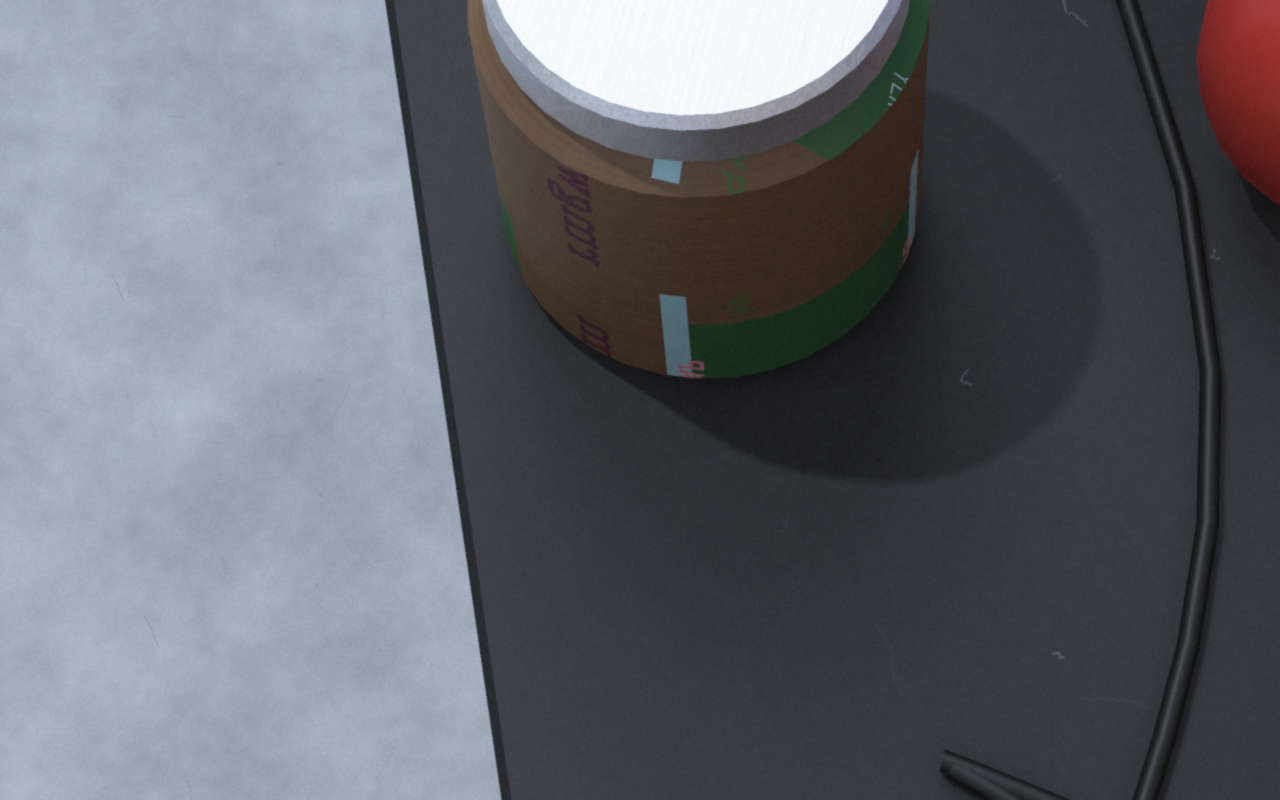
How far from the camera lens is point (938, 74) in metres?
0.693

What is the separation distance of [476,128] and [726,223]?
109 mm

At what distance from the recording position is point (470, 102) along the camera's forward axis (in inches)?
27.41

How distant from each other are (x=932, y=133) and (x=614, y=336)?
0.087 metres

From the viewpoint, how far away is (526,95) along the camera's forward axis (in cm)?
59.8

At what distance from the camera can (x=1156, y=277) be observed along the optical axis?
2.196ft

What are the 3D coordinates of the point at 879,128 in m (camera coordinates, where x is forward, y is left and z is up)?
(0.600, -0.044, 0.050)

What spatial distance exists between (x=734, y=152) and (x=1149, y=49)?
0.141 m

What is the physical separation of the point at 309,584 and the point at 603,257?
910mm

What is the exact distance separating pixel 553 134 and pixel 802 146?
46mm

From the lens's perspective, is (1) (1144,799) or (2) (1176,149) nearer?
(1) (1144,799)

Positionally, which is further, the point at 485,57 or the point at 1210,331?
the point at 1210,331

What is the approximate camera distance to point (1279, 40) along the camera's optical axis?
0.628m

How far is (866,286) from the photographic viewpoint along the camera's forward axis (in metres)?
0.650

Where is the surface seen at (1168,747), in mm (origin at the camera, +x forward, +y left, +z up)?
(621, -101, -66)

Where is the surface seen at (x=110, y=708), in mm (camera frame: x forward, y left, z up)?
(1491, 242, -141)

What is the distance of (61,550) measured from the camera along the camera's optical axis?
152.7 centimetres

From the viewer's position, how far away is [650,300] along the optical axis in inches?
24.82

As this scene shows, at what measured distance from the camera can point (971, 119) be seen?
2.257 feet

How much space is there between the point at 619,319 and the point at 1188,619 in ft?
0.411
